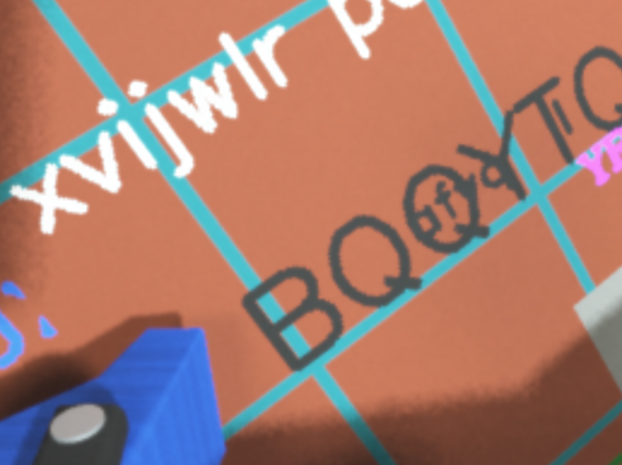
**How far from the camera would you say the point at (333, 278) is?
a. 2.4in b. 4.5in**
b.

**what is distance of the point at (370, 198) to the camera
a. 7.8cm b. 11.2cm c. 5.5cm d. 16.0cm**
b.

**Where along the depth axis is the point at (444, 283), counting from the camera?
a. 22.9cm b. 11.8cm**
b.

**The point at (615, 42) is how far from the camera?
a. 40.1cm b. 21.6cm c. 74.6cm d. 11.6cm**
d.

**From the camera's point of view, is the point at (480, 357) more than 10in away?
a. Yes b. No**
b.

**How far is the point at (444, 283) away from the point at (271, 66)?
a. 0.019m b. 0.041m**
b.

